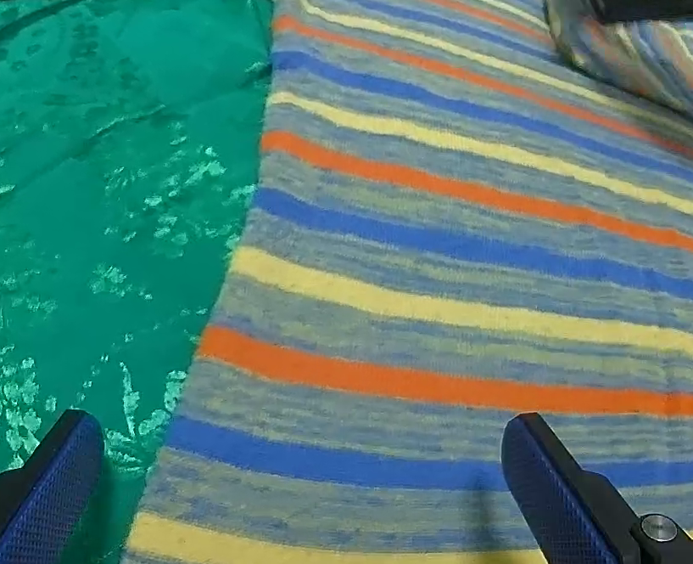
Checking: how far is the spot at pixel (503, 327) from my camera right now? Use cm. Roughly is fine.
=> 16cm.
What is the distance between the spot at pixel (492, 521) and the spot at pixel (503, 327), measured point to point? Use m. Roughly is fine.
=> 0.06m.
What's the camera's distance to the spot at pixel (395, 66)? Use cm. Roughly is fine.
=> 23cm.
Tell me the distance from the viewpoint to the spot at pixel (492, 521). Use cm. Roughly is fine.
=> 13cm.
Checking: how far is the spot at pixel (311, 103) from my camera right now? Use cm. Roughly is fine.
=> 20cm.
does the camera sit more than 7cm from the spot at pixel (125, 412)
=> Yes.
